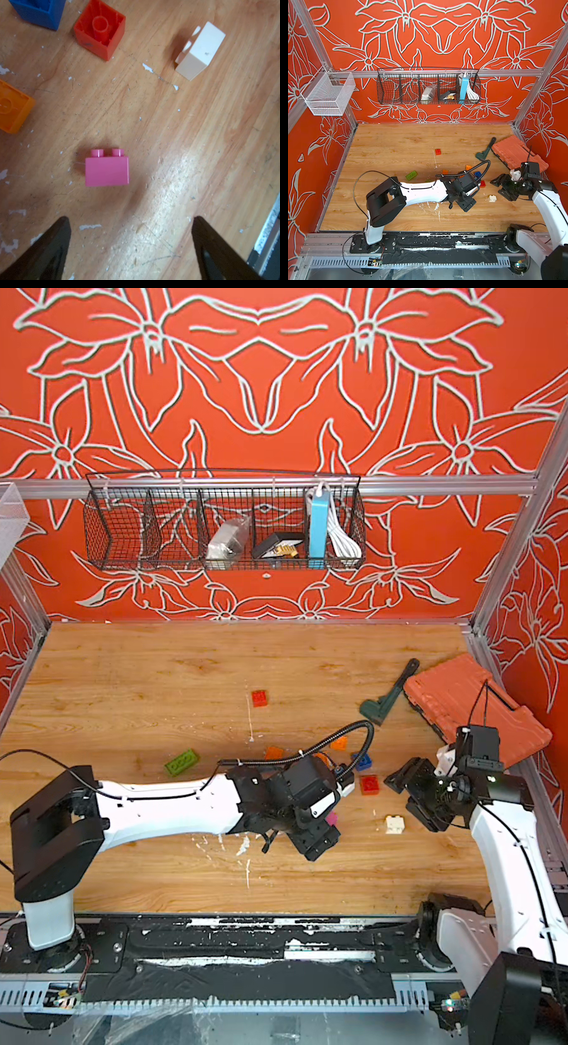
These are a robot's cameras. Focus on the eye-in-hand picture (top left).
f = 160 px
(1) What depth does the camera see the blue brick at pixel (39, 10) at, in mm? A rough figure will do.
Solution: 125 millimetres
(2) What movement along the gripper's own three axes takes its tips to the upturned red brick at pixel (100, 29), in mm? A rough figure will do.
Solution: Left: 27 millimetres, up: 104 millimetres and forward: 103 millimetres
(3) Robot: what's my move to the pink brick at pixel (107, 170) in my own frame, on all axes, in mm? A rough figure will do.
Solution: Left: 17 millimetres, up: 14 millimetres and forward: 30 millimetres
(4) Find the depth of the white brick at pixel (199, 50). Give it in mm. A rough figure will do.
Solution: 130 millimetres
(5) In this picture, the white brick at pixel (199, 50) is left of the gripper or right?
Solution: Right
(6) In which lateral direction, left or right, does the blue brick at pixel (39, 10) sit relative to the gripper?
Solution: Left
